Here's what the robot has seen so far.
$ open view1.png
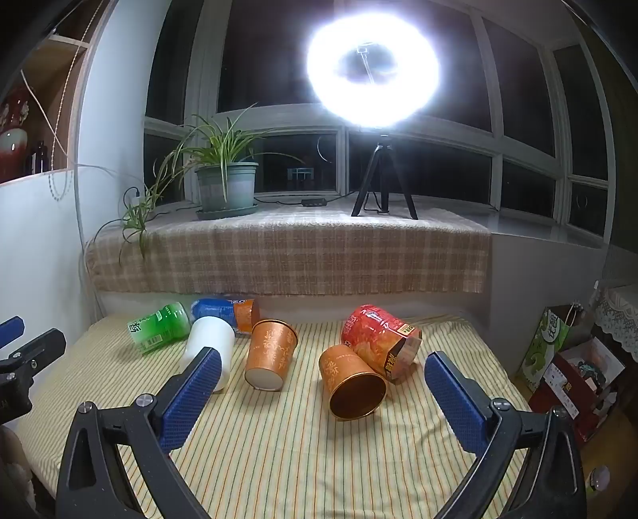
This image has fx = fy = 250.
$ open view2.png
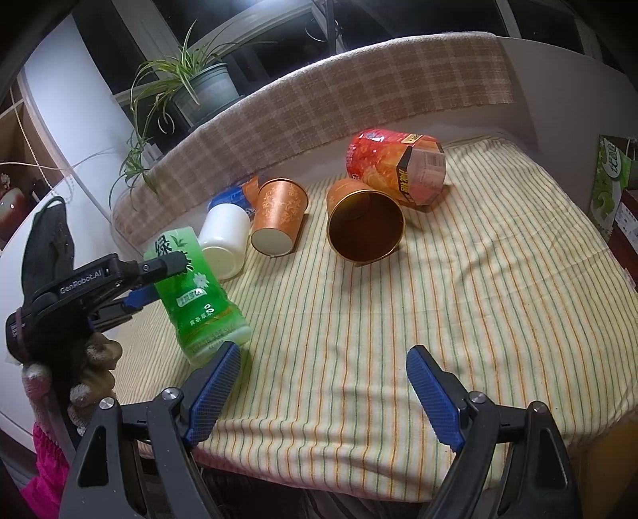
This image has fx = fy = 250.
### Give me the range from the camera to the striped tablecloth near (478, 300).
Around 16cm

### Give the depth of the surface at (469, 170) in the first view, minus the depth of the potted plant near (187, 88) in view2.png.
80cm

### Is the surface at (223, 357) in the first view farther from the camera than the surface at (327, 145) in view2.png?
No

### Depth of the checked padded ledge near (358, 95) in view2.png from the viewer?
Around 29cm

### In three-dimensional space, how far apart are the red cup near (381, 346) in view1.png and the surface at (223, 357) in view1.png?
Around 21cm

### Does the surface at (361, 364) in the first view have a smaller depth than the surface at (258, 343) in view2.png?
No

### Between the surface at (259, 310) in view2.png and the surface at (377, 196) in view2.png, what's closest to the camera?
The surface at (377, 196) in view2.png

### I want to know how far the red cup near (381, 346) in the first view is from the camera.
Around 31cm

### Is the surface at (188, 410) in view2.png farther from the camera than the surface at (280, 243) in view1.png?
No

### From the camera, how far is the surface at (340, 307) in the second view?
Around 22cm

